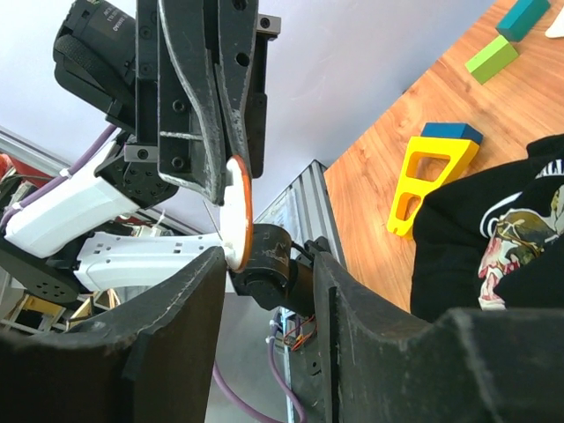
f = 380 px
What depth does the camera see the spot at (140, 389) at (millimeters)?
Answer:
63 millimeters.
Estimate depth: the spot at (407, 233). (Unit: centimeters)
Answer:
43.6 centimeters.
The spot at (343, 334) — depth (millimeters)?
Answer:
73 millimeters.
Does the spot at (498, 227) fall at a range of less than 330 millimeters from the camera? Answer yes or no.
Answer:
Yes.
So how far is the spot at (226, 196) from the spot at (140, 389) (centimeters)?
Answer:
8.8 centimeters.
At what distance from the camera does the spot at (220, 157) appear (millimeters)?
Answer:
146 millimeters.
